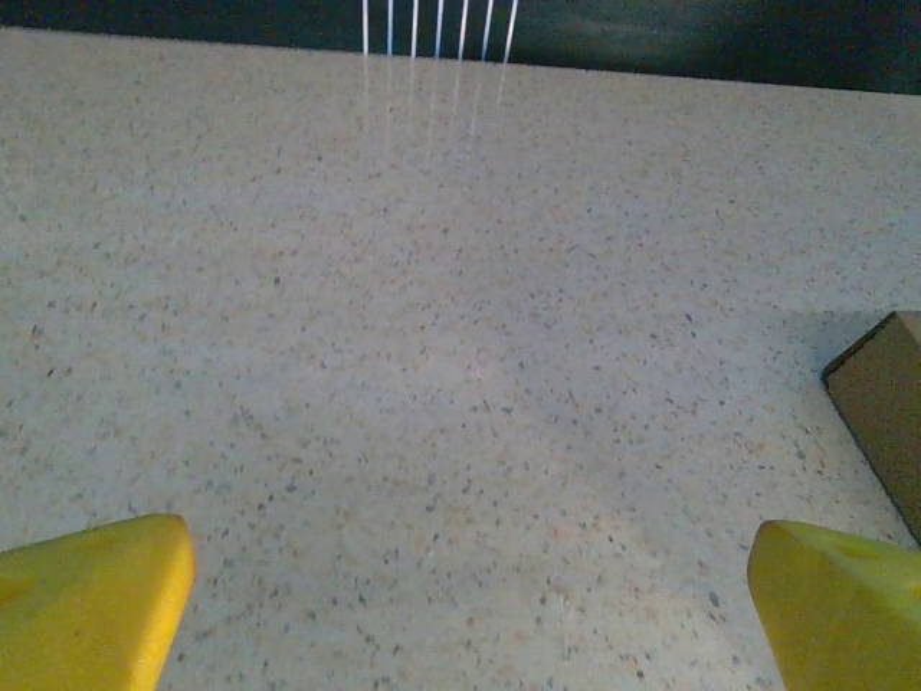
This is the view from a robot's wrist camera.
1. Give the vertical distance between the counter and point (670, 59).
1.5 cm
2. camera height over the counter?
20.6 cm
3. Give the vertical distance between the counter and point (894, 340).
4.3 cm
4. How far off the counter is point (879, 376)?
2.9 cm
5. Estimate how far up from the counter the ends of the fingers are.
11.3 cm
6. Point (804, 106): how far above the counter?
0.0 cm
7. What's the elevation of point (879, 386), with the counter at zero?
2.6 cm
